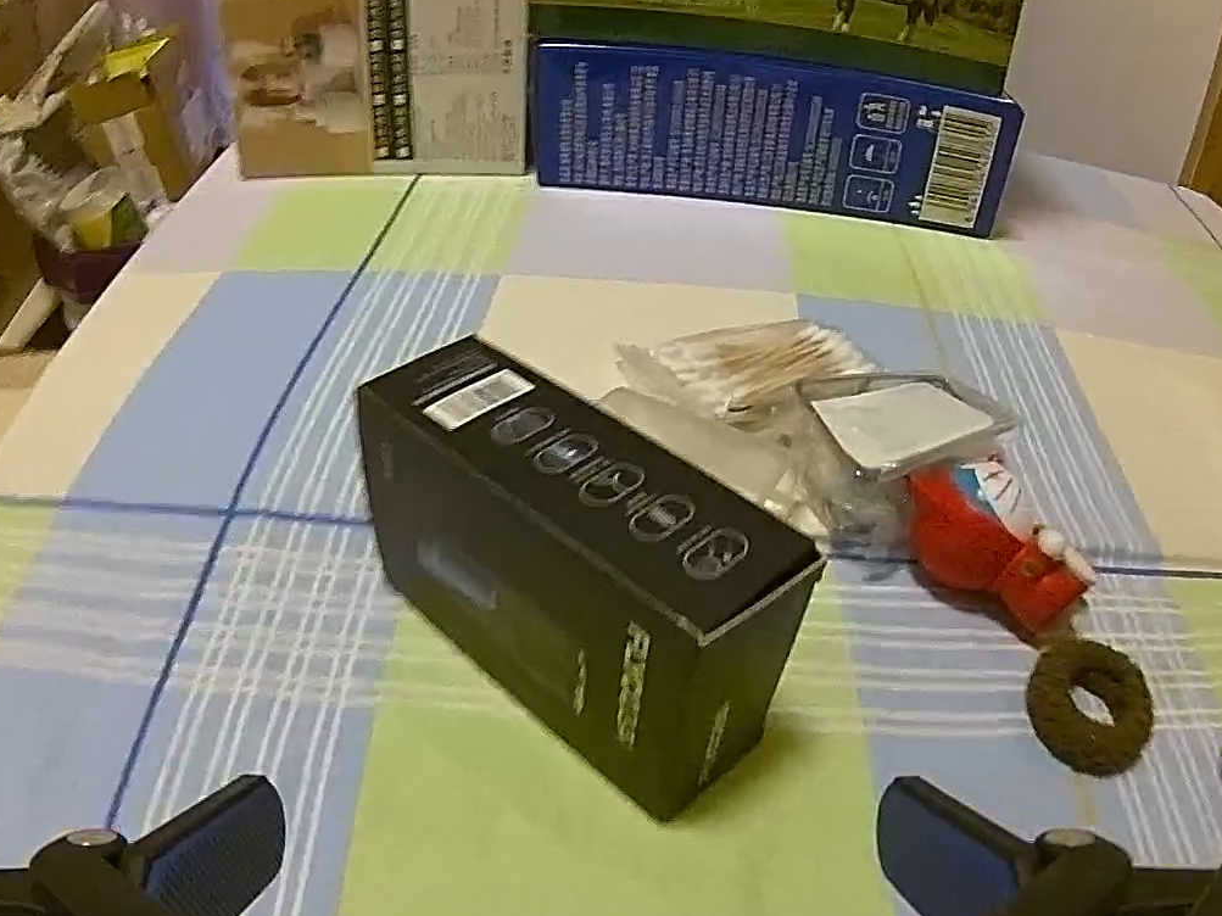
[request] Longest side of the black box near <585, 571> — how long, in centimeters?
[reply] 14.1 cm or so.
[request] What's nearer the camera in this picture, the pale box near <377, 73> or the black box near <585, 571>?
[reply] That's the black box.
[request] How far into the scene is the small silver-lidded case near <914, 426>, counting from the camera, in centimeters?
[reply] I'd estimate 30.8 cm.
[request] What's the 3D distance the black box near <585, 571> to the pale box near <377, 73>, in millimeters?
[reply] It comes to 399 mm.
